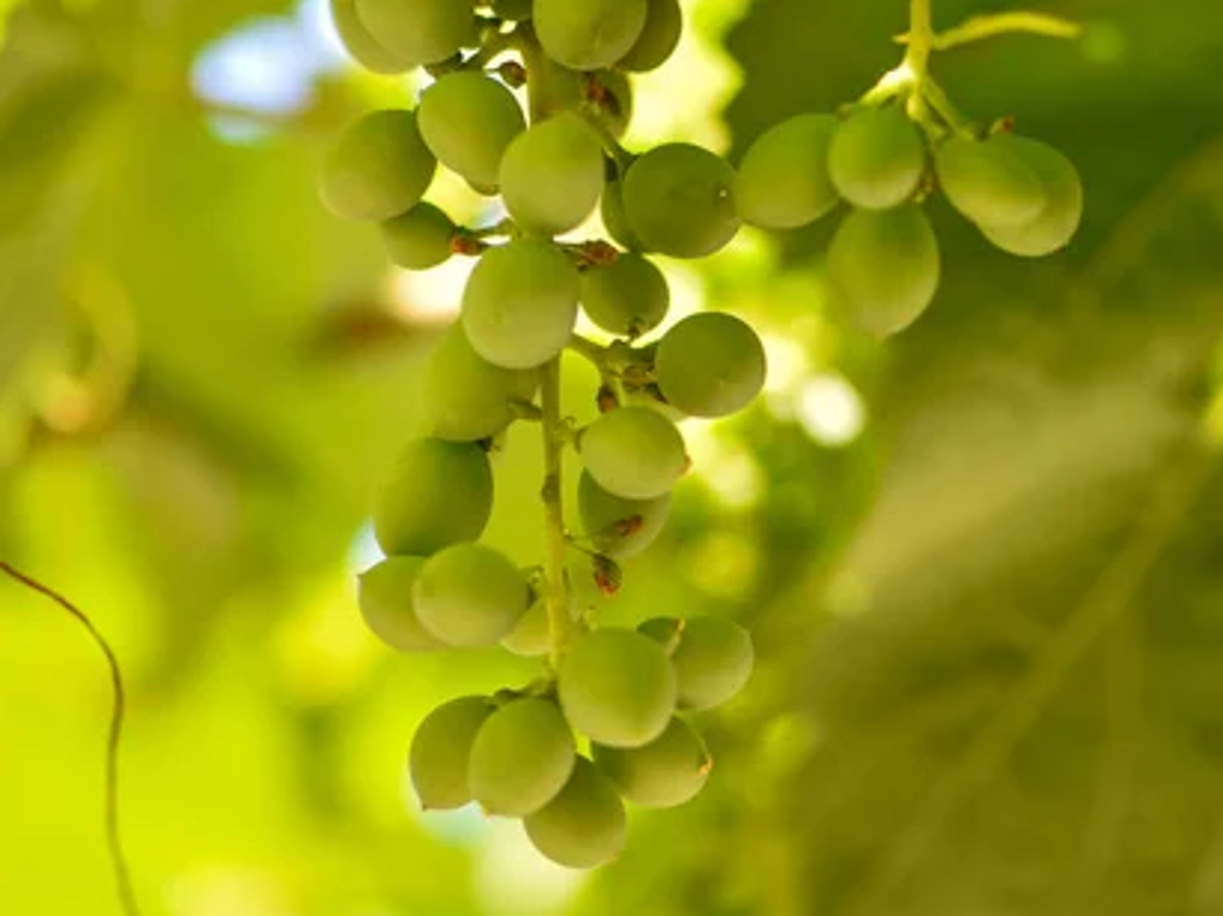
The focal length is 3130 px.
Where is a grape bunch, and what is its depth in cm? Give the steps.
Location: (897, 197)
Endpoints: (736, 191), (1081, 203)
Apparent span = sqrt((1081 - 736)^2 + (203 - 191)^2) = 345 px
Physical span: about 4.1 cm
Distance = focal length * physical span / apparent span = 3130 * 4.1 / 345 = 37.2 cm
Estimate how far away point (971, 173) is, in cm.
36.4
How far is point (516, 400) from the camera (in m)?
0.38
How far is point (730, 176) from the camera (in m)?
0.38
